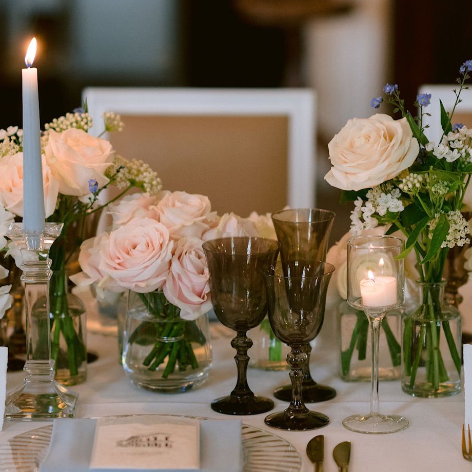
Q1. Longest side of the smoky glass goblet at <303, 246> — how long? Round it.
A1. 0.2 meters.

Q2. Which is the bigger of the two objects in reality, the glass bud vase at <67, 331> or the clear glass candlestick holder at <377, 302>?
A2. The clear glass candlestick holder.

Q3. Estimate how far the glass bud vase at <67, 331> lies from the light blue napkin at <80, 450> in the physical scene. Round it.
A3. 0.3 meters.

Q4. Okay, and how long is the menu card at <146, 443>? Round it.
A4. 0.1 meters.

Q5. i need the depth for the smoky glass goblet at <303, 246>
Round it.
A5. 1.7 meters.

